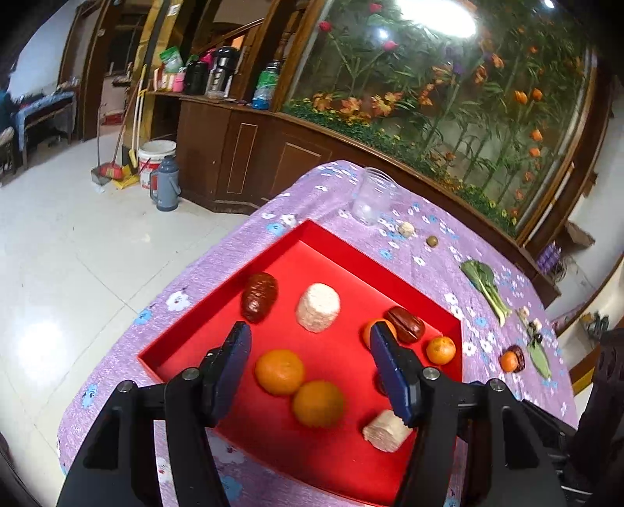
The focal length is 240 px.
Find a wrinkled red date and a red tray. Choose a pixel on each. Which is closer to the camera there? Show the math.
Wrinkled red date: at (258, 296), depth: about 18.5 cm
Red tray: at (334, 460), depth: about 12.9 cm
Depths: 12.9 < 18.5
Closer: red tray
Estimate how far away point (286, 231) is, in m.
0.30
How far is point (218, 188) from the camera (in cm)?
142.1
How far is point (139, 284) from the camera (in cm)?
94.7
